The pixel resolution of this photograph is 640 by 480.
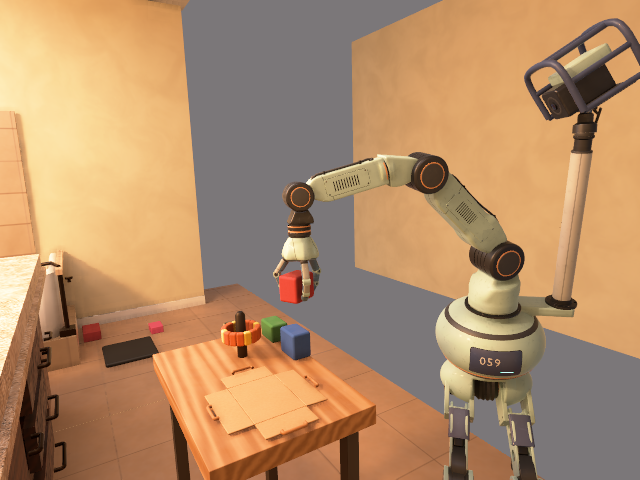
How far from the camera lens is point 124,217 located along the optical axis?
3.78 m

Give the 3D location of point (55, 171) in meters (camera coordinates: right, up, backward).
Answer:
(-2.201, 0.570, -3.460)

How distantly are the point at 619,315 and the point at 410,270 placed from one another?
82.22 inches

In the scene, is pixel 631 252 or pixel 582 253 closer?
pixel 631 252

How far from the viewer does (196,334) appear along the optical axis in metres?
3.48

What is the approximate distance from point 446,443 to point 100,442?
1748 millimetres

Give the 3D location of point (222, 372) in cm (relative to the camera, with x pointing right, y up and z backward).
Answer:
(-27.3, -37.0, -116.2)

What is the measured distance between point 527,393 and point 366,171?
0.94 metres

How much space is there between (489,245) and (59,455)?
2216mm

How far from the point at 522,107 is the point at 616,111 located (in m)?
0.69

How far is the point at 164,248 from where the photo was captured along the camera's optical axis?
399.7 cm

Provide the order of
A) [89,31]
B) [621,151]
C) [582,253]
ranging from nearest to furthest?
[621,151]
[582,253]
[89,31]

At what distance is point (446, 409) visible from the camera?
54.74 inches

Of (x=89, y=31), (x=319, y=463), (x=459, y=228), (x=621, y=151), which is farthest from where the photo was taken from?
(x=89, y=31)

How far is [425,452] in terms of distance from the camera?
1.98 meters

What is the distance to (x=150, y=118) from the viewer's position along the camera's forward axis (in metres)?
3.78

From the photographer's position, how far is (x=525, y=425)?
131.4 cm

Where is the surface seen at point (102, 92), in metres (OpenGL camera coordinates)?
(-1.861, 1.262, -3.557)

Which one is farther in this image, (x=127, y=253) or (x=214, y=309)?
(x=214, y=309)

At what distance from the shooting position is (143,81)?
370.9 cm

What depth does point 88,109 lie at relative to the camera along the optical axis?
3.52 meters

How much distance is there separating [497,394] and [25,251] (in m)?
3.63

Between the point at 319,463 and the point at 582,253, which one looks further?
the point at 582,253
